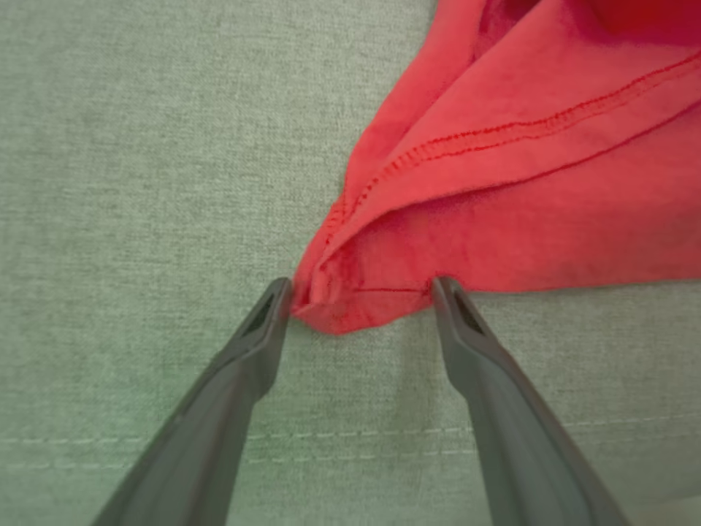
If I'm looking through this camera, how far away is point (541, 262) in cm? No need to be exact. Just the number.
=> 11
If I'm looking through this camera, how far away is point (60, 443) in cm? No need to be exact. Just the number.
=> 9
If I'm looking through this camera, how far away is point (556, 232) in cm? No need to be exact. Just the number.
=> 11
